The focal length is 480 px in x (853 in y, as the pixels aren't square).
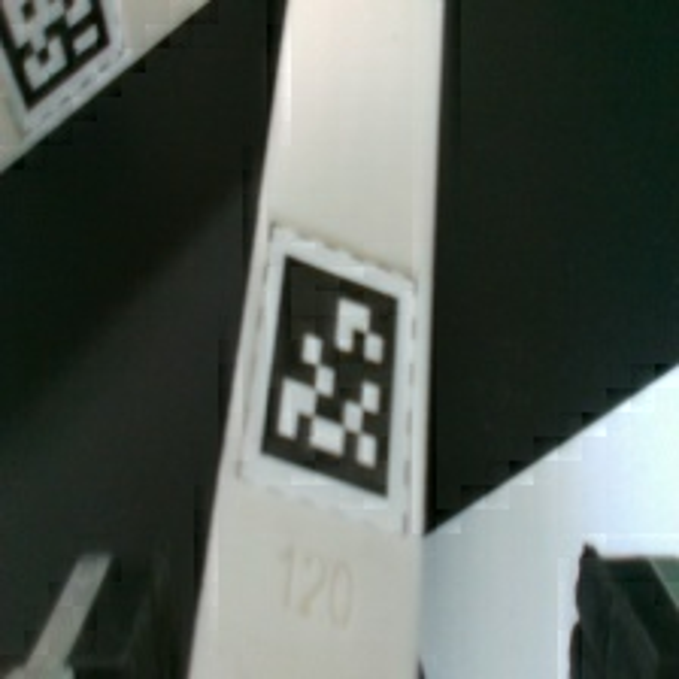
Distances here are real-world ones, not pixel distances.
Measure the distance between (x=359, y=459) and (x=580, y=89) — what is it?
10.8 centimetres

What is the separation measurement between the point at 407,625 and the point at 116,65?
98 millimetres

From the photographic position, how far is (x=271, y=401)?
75 mm

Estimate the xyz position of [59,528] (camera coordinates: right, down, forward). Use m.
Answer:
(-0.054, 0.021, 0.091)

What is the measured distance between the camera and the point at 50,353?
0.323 ft

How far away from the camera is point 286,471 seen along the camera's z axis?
0.237 feet

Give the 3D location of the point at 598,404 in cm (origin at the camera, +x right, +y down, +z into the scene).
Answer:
(6.2, 1.0, 11.8)

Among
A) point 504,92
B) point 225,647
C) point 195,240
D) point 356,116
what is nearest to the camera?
point 225,647

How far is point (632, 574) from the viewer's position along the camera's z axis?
74 millimetres

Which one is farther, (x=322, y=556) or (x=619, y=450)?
(x=619, y=450)

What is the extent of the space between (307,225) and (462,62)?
0.074 metres

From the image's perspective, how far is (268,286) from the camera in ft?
0.259

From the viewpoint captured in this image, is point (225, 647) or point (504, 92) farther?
point (504, 92)

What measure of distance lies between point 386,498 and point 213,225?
0.196 ft

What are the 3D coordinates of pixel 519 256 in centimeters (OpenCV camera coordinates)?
(4.5, -1.1, 12.4)

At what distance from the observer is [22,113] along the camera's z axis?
0.338ft

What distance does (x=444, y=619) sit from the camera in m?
0.100

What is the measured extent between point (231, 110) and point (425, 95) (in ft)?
0.170

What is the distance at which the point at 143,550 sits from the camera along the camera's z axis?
93 mm

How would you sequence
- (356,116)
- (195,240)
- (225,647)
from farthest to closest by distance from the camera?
(195,240), (356,116), (225,647)

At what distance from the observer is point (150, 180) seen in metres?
0.111

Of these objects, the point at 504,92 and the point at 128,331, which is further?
the point at 504,92

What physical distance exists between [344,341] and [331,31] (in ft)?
0.117
